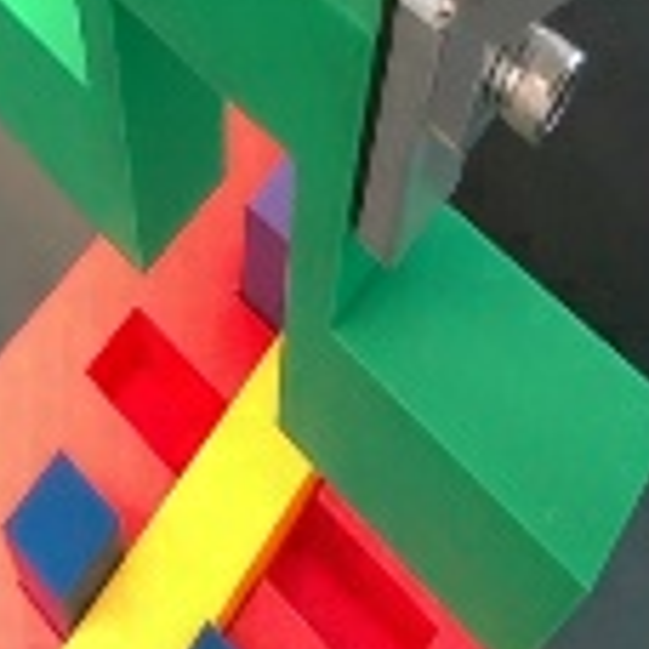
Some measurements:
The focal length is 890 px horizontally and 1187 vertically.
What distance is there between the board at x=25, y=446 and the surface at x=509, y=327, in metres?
Roughly 0.262 m
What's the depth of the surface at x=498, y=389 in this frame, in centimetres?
Roughly 15.7 cm
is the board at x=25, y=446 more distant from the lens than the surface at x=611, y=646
No
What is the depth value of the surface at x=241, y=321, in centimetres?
Roughly 40.3 cm
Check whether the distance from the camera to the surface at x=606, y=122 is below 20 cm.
No
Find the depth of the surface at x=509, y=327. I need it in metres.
Roughly 0.161 m
